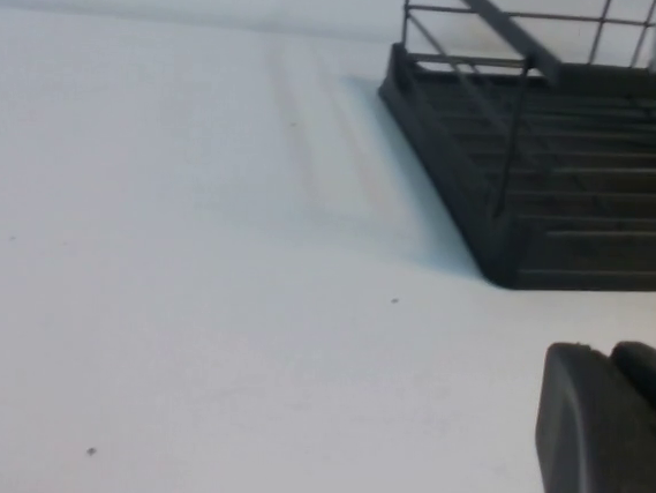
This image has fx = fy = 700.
What's the z-distance of point (452,229) from the camera in cm? A rough figure will do. Just the number. -> 40
What is the distance between point (497,256) and point (452,229), measured point to point in cm? A rough figure will do. Just the number. -> 4
What's the range from the camera to point (608,285) in cm? A rough figure will do. Just the number. -> 37
whats closer to the camera point (597,266) or point (598,461) -> point (598,461)
